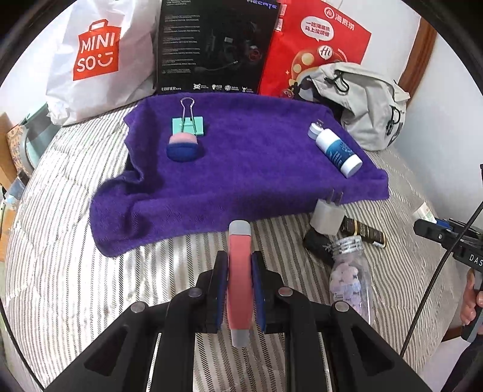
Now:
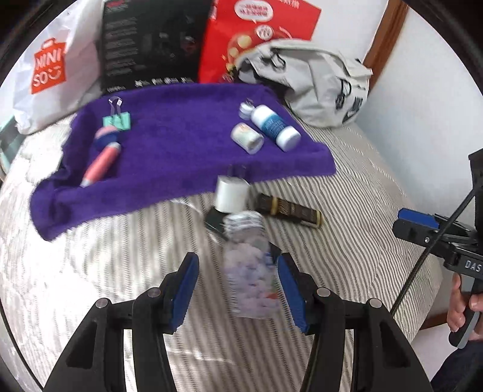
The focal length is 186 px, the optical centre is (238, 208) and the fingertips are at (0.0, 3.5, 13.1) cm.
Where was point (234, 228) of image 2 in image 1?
[346, 251]
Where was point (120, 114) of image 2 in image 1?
[192, 117]
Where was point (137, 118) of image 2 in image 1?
[208, 124]
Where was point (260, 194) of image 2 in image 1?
[344, 217]
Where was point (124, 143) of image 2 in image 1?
[200, 150]
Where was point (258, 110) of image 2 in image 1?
[325, 132]
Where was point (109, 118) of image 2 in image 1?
[180, 120]
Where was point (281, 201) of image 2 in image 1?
[359, 224]
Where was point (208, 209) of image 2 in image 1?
[305, 230]
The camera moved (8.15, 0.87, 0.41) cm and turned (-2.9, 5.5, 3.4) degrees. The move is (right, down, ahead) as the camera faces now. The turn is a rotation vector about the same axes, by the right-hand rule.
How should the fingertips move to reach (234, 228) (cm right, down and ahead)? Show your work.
Match in image 1: (346, 251)
Lens distortion: too large to triangulate
Depth by eye ≈ 13.9 cm
Right of the camera = (x - centre x) * depth / focal length = (234 - 238) * 13.9 / 186 = -0.3 cm
Down from the camera = (y - centre y) * depth / focal length = (228 - 208) * 13.9 / 186 = 1.5 cm
Offset = (right, down, depth) - fingertips = (-0.3, 1.5, 13.9) - (0.0, 3.5, 13.1) = (-0.3, -2.0, 0.8) cm
Between the fingers? maybe
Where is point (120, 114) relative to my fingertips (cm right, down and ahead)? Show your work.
Match in image 1: (192, 117)
Lens distortion: too large to triangulate
Depth by eye ≈ 20.3 cm
Right of the camera ≈ -17.2 cm
Down from the camera ≈ -13.8 cm
Offset = (right, down, depth) - fingertips = (-17.2, -13.8, 20.3) - (0.0, 3.5, 13.1) = (-17.2, -17.3, 7.2) cm
Between the fingers? no
